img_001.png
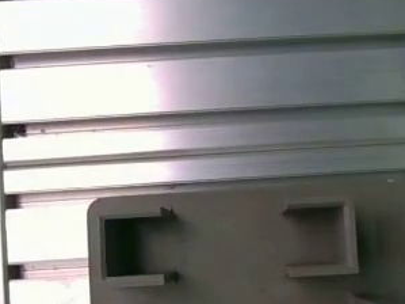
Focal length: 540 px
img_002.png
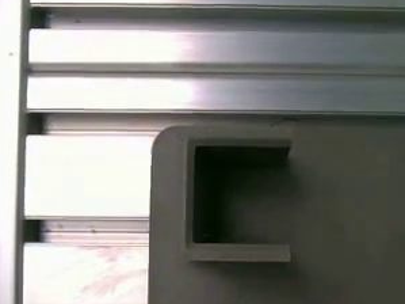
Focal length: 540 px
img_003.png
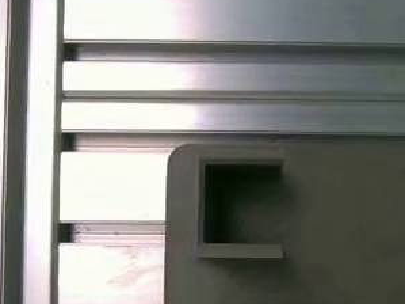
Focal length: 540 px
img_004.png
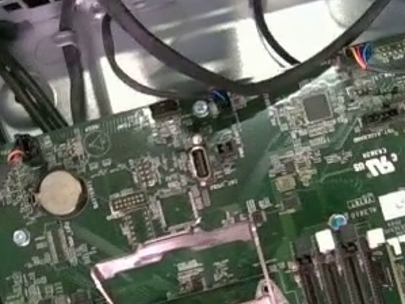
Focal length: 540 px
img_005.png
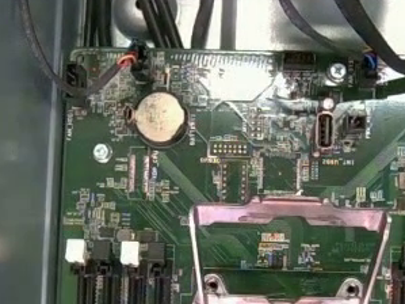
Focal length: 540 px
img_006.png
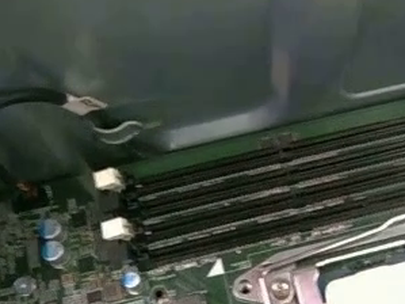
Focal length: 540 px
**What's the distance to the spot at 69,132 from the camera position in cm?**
approximately 20.1 centimeters

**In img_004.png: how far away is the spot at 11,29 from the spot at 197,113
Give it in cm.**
approximately 10.6 centimeters

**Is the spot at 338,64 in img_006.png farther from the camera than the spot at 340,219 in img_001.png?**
nope

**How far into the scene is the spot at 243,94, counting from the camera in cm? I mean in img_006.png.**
approximately 20.9 centimeters

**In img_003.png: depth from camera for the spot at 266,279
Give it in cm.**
approximately 22.2 centimeters

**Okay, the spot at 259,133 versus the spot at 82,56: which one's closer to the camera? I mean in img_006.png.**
the spot at 82,56

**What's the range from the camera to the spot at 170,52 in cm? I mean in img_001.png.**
approximately 32.2 centimeters

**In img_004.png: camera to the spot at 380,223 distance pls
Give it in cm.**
approximately 23.6 centimeters

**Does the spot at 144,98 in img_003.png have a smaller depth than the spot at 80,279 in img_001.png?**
yep

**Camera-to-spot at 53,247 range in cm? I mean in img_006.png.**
approximately 20.4 centimeters

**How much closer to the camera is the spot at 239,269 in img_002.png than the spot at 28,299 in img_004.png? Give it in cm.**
5.8 centimeters

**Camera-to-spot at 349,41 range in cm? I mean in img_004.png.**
approximately 24.3 centimeters

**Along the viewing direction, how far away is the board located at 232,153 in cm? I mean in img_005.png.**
approximately 21.9 centimeters

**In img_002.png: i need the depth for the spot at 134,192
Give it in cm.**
approximately 20.2 centimeters

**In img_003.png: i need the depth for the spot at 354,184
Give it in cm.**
approximately 22.5 centimeters

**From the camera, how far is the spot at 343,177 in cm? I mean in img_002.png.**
approximately 19.0 centimeters

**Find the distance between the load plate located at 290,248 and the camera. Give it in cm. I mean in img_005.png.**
approximately 21.0 centimeters

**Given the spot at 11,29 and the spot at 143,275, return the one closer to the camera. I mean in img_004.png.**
the spot at 143,275

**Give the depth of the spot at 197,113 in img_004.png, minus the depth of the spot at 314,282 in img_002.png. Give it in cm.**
6.9 centimeters

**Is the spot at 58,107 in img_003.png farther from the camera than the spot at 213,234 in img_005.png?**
yep

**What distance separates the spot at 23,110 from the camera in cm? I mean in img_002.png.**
approximately 21.2 centimeters

